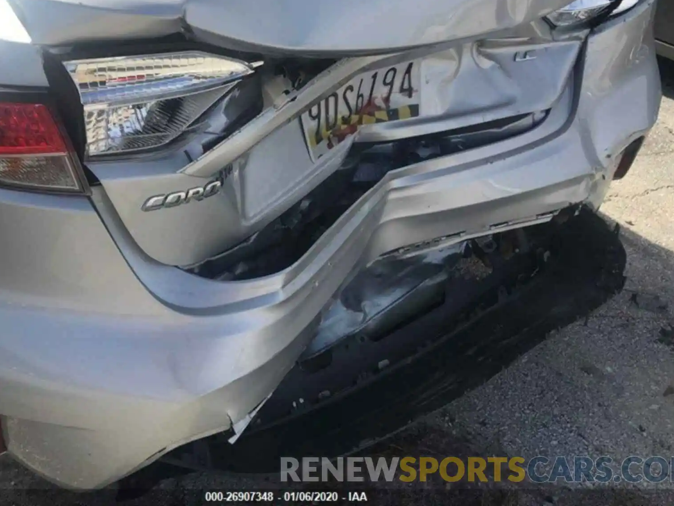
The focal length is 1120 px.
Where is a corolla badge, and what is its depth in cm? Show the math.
Pixel: (182, 197)
Edges: (141, 207), (222, 184)
Size in the image = sqrt((222 - 141)^2 + (207 - 184)^2) = 84 px
Real size: about 14.6 cm
Distance from the camera = focal length * real size / size in the image = 1120 * 14.6 / 84 = 194.7 cm
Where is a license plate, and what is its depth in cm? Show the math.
Pixel: (361, 106)
Edges: (304, 137), (419, 76)
Size in the image = sqrt((419 - 304)^2 + (137 - 76)^2) = 130 px
Real size: about 25.4 cm
Distance from the camera = focal length * real size / size in the image = 1120 * 25.4 / 130 = 218.8 cm
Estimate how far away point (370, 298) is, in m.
2.508
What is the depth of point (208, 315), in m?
1.952
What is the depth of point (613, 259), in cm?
263.4
